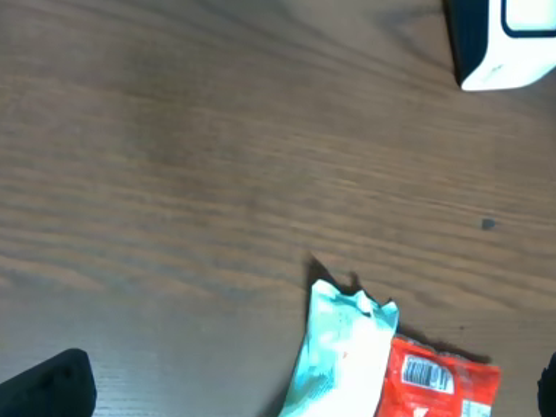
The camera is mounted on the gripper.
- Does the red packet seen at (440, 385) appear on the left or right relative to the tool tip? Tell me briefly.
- Confirmed: right.
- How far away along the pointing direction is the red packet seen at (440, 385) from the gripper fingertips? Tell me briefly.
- 7.8 in more.
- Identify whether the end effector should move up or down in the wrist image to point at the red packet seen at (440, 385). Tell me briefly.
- Camera frame says down.
